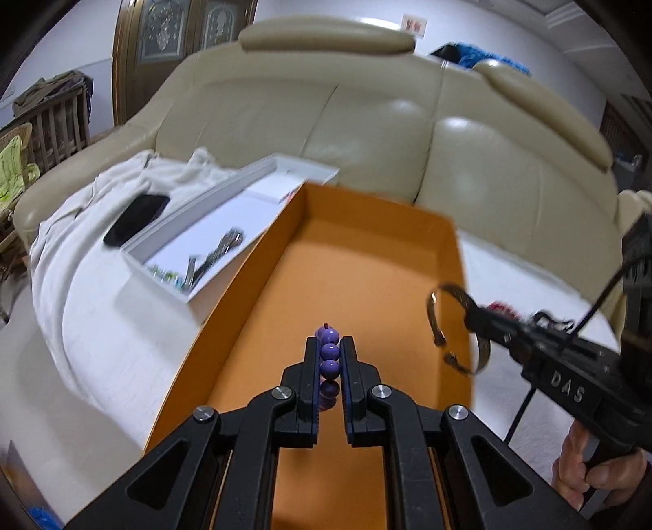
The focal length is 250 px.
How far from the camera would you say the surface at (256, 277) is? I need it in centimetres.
23.5 centimetres
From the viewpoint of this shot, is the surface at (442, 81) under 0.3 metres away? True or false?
false
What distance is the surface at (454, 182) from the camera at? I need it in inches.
16.5 inches
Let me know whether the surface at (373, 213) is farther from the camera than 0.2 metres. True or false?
true
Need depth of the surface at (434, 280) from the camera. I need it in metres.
0.292 metres
